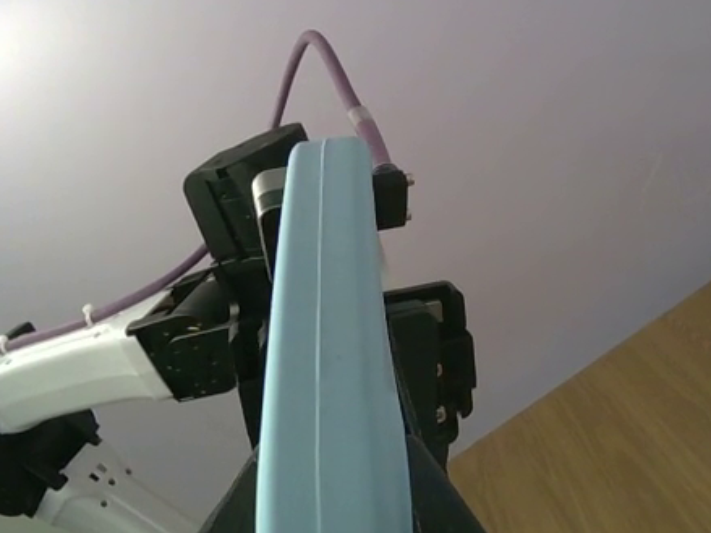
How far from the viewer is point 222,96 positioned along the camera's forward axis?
71.2 centimetres

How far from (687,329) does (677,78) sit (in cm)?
28.3

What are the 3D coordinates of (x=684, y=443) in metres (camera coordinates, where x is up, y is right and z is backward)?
(-0.157, 0.292, -0.571)

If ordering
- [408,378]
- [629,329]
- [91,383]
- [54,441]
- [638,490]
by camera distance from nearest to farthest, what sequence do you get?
[408,378] < [91,383] < [54,441] < [638,490] < [629,329]

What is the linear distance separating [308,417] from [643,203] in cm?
78.5

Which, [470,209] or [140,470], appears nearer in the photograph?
[470,209]

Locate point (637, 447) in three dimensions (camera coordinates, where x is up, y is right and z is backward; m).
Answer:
(-0.169, 0.263, -0.600)

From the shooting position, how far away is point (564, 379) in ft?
2.684

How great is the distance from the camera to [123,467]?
1.683ft

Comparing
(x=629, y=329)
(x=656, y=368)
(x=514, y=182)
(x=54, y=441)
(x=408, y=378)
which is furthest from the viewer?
(x=629, y=329)

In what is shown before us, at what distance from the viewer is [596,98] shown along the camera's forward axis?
72.5cm

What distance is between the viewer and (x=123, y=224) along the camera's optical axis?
29.56 inches

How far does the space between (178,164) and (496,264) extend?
15.66 inches

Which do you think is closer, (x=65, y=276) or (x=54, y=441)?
(x=54, y=441)

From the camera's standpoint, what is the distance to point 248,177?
0.311 m

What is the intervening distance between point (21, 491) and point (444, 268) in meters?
0.504

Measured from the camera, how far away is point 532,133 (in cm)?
73.5

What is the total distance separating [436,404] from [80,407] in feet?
0.995

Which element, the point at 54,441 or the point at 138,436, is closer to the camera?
the point at 54,441

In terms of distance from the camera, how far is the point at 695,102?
0.729 meters

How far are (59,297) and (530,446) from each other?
0.587 m

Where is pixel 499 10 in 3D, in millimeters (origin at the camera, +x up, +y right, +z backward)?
(282, 159, -696)

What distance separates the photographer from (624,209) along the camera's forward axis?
76.1cm
